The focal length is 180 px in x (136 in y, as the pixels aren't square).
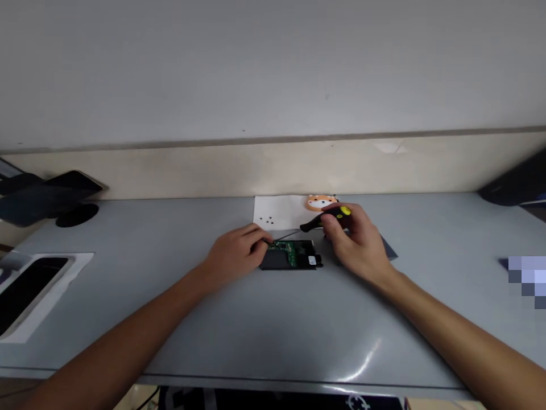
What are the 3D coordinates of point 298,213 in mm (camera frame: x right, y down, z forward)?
(54, 25, 401)

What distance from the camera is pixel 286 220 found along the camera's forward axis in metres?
0.387

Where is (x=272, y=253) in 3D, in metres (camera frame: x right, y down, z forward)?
(-0.003, 0.117, 0.330)

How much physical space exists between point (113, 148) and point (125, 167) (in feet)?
0.168

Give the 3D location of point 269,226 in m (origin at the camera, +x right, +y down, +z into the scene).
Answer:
(-0.009, 0.060, 0.379)

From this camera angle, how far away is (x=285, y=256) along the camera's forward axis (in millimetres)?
325

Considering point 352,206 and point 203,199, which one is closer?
point 352,206

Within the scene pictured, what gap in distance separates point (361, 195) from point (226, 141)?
34.3 cm

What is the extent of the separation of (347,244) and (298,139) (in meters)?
0.242

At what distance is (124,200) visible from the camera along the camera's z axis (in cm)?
43.6

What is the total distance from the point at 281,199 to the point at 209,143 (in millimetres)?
224

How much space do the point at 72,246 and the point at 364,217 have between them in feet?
1.865

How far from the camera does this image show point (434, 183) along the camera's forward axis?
43.4 cm

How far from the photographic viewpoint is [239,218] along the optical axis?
38.7cm

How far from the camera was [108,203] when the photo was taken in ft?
1.431

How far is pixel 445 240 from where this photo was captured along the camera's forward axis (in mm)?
416

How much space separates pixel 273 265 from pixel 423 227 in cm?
35.4

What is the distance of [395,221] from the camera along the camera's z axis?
0.426 metres

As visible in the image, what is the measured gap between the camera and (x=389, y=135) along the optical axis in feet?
1.059
